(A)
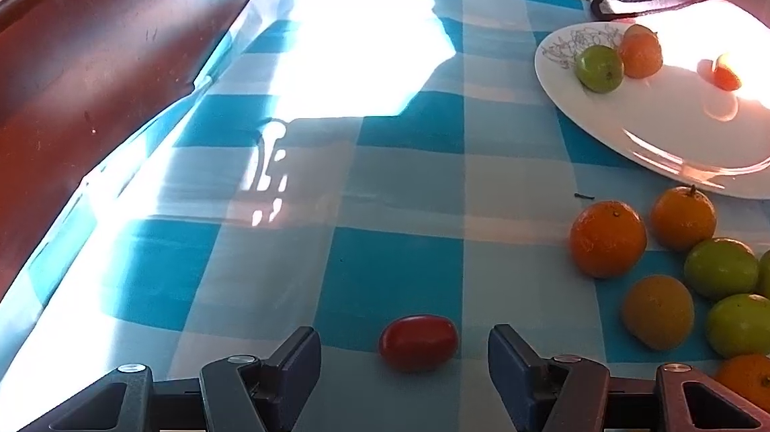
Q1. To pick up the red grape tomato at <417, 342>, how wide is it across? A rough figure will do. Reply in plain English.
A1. A grasp on the red grape tomato at <417, 342> requires a jaw opening of about 3cm.

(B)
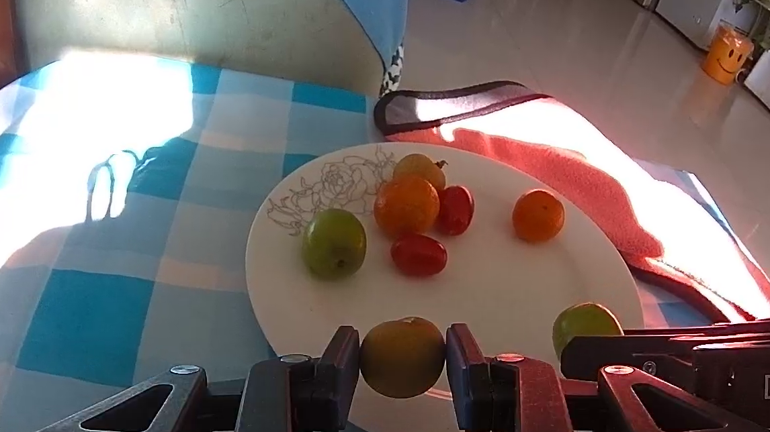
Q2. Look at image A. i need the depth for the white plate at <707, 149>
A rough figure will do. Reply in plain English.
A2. Seen from the camera, the white plate at <707, 149> lies at a depth of 26cm.

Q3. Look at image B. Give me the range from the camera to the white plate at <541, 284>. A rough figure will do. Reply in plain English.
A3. Measured from the camera, the white plate at <541, 284> is 26cm away.

